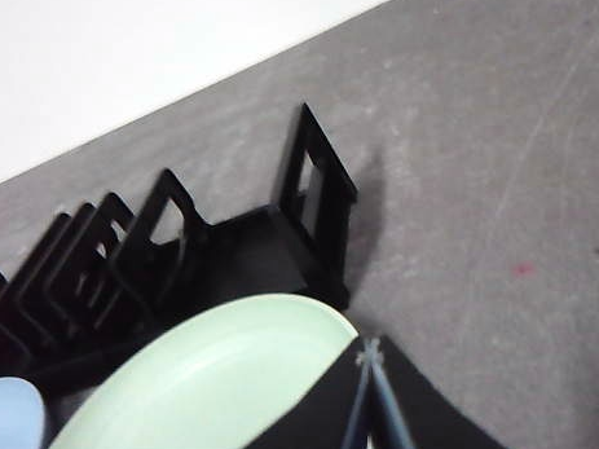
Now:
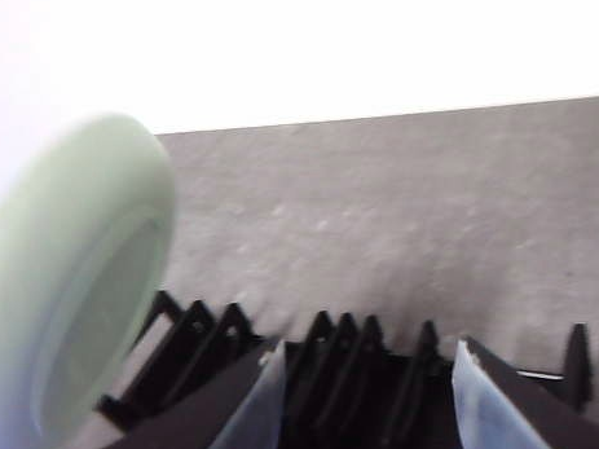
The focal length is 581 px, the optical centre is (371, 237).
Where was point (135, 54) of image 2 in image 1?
out of view
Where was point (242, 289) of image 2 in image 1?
hidden
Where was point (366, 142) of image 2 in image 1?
[149, 128]
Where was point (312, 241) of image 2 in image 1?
hidden
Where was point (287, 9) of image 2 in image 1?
[32, 21]
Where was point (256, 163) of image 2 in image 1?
[41, 185]
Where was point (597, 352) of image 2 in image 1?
[356, 170]
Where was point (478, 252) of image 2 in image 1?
[250, 154]
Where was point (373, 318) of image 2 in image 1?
[109, 195]
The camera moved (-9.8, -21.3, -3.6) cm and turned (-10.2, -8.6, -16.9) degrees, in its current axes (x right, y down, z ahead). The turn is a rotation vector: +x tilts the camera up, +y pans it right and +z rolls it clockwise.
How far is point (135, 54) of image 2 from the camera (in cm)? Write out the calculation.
Match in image 1: out of view, so can't triangulate
Depth by eye ~ 92.5 cm
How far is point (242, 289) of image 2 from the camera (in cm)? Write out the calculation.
Match in image 1: hidden, so can't triangulate
Depth by eye ~ 65.7 cm
